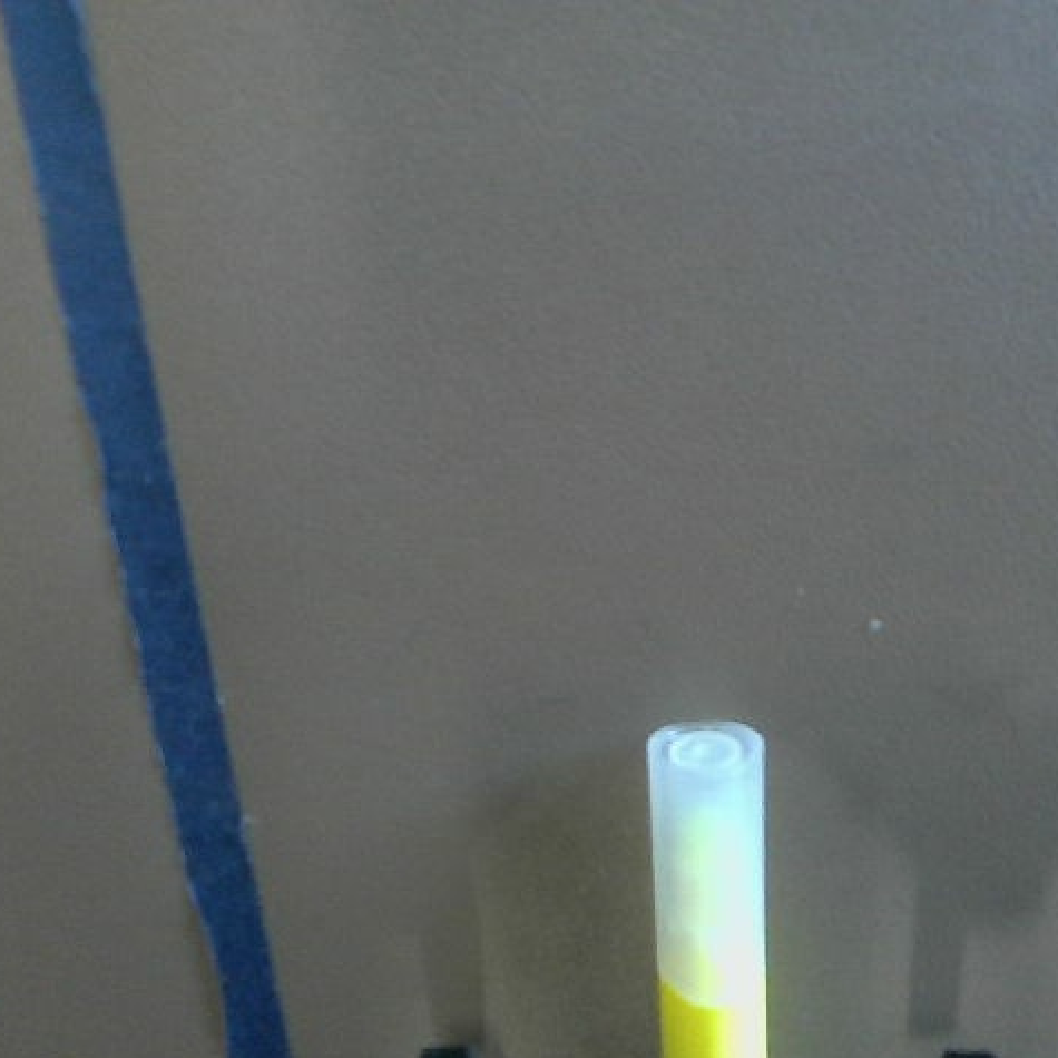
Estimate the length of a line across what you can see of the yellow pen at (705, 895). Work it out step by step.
Actual size ≈ 1.6 cm
Endpoints: (652, 896), (764, 895)
Size in pixels = sqrt((764 - 652)^2 + (896 - 895)^2) = 112 px
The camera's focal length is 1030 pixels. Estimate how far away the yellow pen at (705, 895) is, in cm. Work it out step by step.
Distance from the camera = focal length * actual size / size in pixels = 1030 * 1.6 / 112 = 14.7 cm
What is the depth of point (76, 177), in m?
0.126
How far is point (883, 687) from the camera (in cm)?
14.5
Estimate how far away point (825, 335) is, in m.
0.132
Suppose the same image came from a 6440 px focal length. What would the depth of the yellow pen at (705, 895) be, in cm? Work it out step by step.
Distance from the camera = focal length * actual size / size in pixels = 6440 * 1.6 / 112 = 92.0 cm
